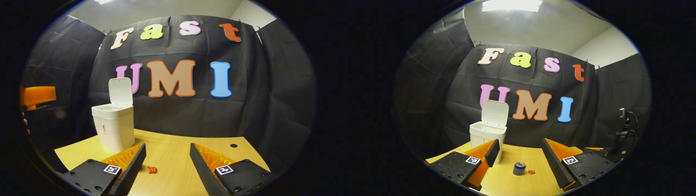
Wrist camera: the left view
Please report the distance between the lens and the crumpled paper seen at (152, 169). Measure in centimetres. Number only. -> 30.1
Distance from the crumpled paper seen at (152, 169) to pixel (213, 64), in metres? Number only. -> 0.813
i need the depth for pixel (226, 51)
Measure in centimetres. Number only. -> 66.3
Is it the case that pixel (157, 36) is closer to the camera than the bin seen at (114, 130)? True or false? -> false
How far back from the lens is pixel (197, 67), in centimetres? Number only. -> 71.5
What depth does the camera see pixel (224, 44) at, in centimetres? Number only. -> 66.2
